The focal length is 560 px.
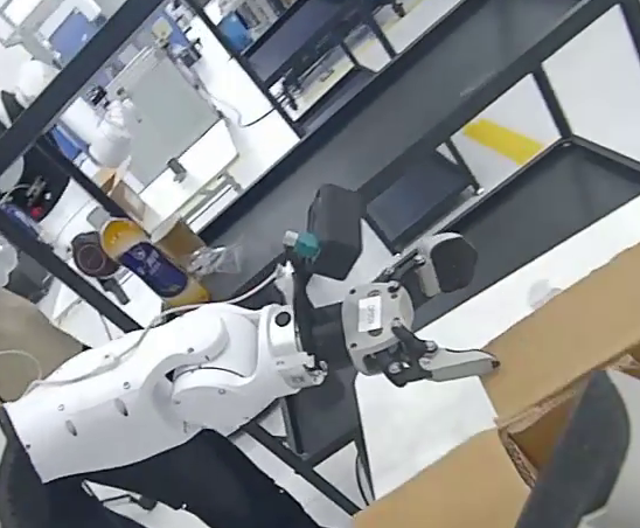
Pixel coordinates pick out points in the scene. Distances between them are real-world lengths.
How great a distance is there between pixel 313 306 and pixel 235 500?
21.67 inches

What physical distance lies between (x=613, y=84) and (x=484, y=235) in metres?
1.143

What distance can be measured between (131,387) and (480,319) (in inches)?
16.03

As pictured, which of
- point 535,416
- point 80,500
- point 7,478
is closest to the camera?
point 7,478

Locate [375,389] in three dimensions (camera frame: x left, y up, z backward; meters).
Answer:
(-0.064, -0.165, -0.690)

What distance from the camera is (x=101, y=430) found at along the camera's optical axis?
47.4 centimetres

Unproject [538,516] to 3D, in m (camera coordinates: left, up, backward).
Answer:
(-0.036, -0.043, -0.090)

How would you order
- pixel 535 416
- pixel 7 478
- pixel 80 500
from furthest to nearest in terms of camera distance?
pixel 80 500
pixel 535 416
pixel 7 478

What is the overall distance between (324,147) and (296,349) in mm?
603

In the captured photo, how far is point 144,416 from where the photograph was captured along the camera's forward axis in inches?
18.61

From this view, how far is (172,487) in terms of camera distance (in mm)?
811

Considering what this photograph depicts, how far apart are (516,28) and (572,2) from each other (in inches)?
3.04

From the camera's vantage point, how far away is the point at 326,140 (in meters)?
1.012

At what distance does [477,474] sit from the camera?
1.100 ft

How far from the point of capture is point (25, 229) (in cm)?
71.8

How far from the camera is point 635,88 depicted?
1854 millimetres

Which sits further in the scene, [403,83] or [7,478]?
[403,83]

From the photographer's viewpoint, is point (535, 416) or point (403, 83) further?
point (403, 83)

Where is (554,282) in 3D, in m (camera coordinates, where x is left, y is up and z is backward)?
(-0.261, -0.028, -0.644)

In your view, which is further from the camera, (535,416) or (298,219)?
(298,219)

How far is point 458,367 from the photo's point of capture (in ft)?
1.359

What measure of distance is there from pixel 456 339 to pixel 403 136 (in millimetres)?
298

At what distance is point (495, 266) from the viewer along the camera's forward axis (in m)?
1.064
